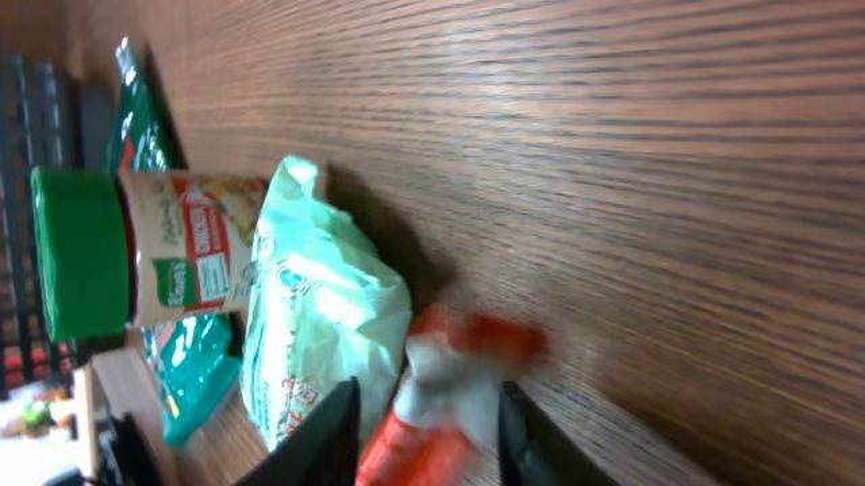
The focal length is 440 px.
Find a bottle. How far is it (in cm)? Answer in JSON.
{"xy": [145, 231], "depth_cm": 16.0}
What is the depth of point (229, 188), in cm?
19.2
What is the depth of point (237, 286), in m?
0.188
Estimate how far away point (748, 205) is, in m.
0.078
